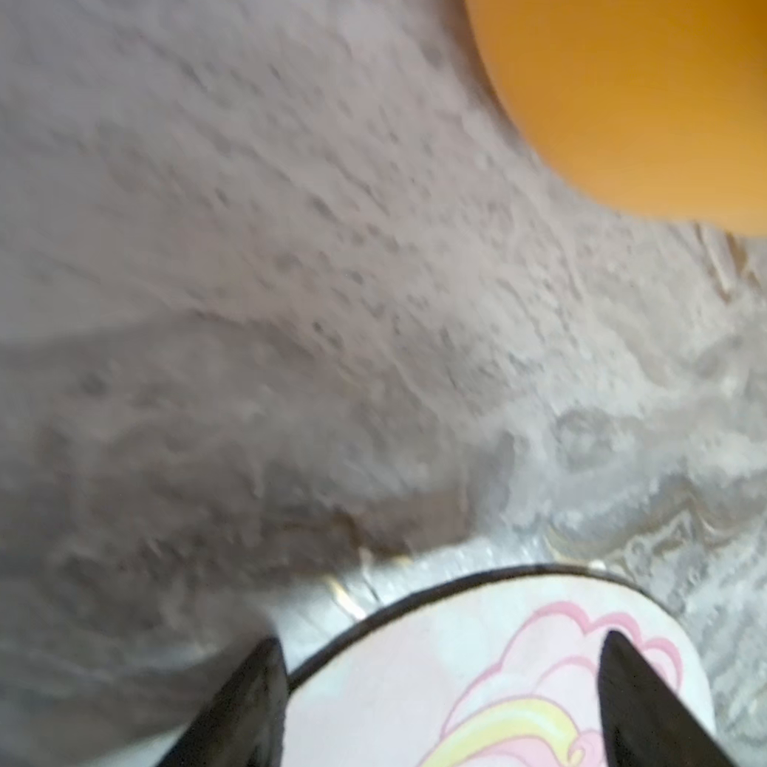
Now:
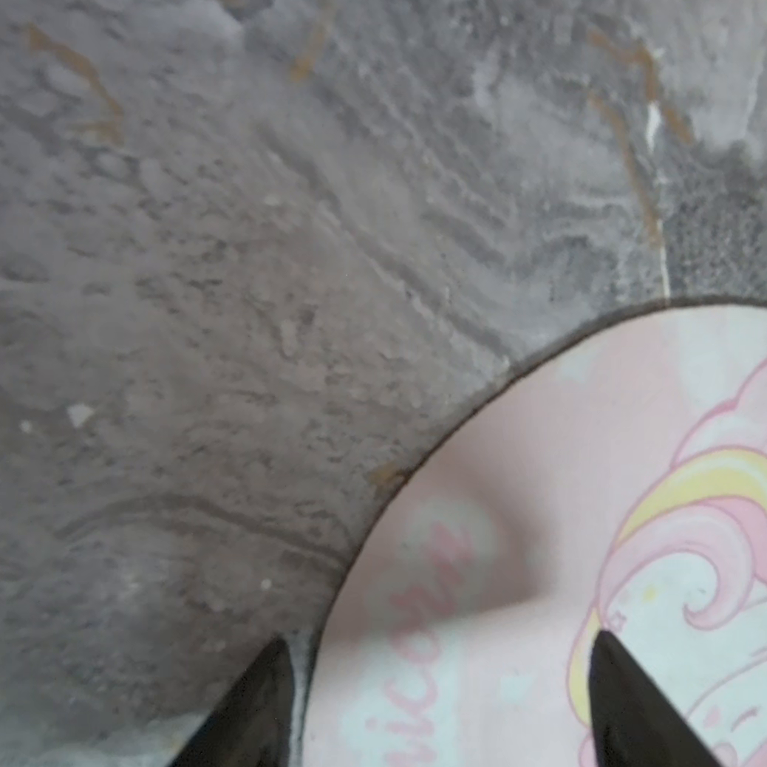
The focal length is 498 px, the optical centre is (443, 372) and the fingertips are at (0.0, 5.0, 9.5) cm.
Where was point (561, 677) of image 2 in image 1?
out of view
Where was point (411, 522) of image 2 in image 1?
out of view
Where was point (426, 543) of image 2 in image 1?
out of view
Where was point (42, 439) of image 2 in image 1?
out of view
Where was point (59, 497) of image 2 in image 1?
out of view
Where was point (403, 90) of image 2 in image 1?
[83, 650]
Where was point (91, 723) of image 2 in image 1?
out of view
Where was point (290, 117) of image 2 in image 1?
out of view
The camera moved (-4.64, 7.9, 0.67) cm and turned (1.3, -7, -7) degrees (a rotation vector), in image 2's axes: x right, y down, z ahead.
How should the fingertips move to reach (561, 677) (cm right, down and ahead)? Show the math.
Match in image 1: out of view, so can't triangulate
Depth by eye ≈ 11.4 cm
Right of the camera ≈ 2.7 cm
Down from the camera ≈ 6.6 cm
Offset = (right, down, depth) - fingertips = (2.7, 6.6, 11.4) - (0.0, 5.0, 9.5) = (2.7, 1.6, 1.9) cm
Between the fingers? no
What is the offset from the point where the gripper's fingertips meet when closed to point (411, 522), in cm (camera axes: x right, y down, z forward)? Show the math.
Match in image 1: out of view, so can't triangulate
Depth by eye ≈ 9.5 cm
Right of the camera ≈ -0.6 cm
Down from the camera ≈ 2.7 cm
Offset = (right, down, depth) - fingertips = (-0.6, 2.7, 9.5) - (0.0, 5.0, 9.5) = (-0.6, -2.3, 0.0) cm
Between the fingers? no
